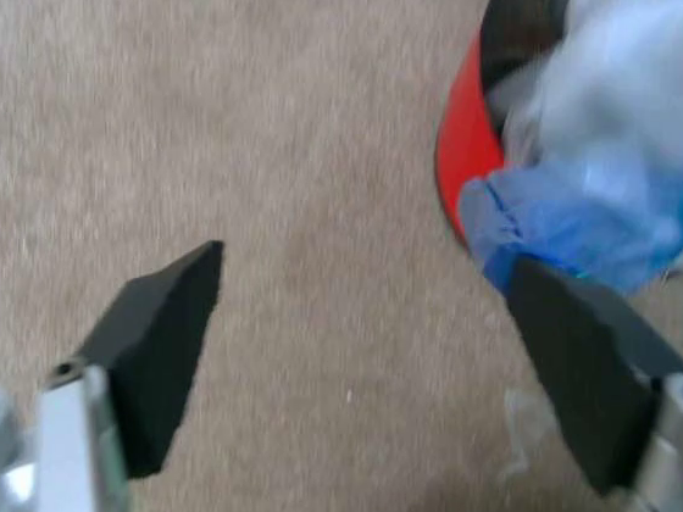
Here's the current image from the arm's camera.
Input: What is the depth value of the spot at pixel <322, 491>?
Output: 395 mm
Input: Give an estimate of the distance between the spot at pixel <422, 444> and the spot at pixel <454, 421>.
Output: 38 mm
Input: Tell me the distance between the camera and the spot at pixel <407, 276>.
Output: 423 mm
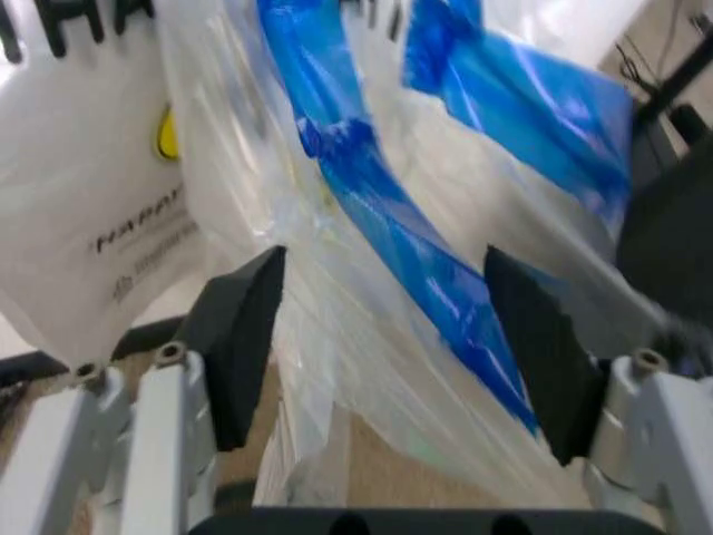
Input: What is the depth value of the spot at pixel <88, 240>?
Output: 240 mm
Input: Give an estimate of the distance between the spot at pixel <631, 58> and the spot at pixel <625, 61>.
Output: 40 mm
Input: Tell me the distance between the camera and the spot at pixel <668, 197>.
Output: 538 mm
